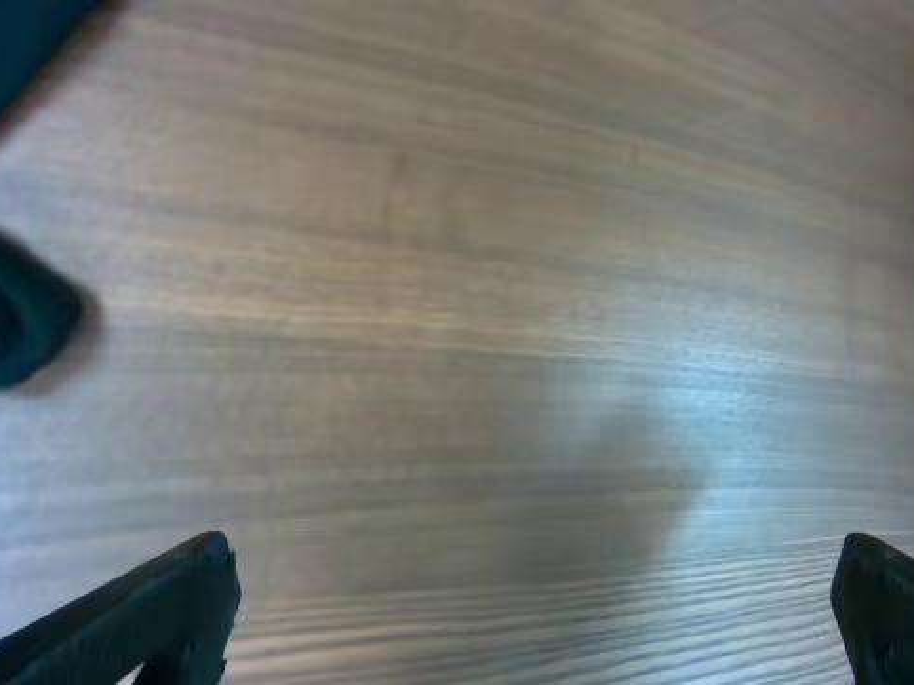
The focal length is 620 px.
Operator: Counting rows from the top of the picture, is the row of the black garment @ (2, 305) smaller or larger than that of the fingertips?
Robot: smaller
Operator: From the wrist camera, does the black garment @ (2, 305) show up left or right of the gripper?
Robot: left
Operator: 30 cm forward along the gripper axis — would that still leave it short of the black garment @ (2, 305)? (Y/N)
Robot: N
